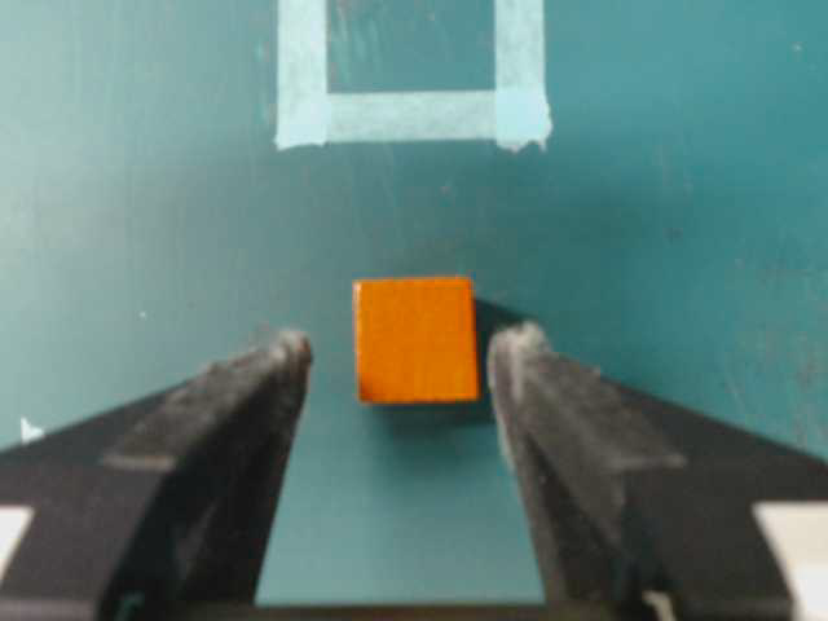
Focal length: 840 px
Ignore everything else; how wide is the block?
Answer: 0.024 metres
